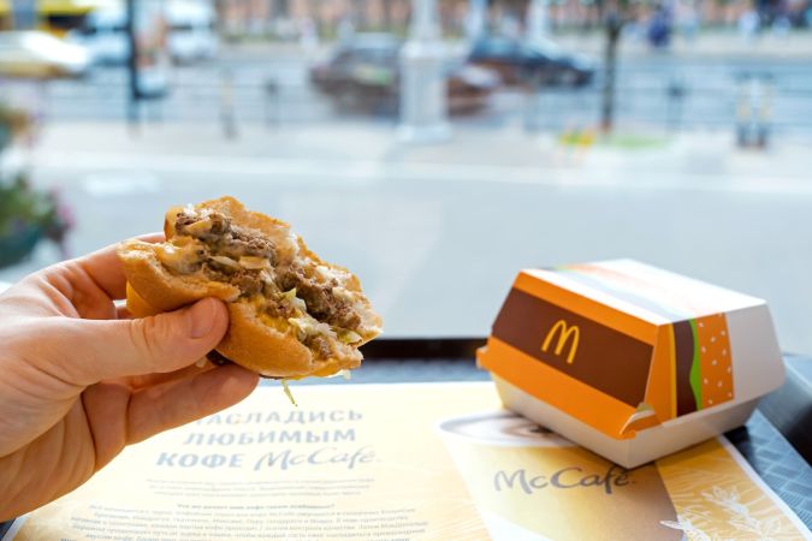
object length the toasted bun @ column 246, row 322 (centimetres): 10.4
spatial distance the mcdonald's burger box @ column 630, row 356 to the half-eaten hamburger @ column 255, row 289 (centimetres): 15.9
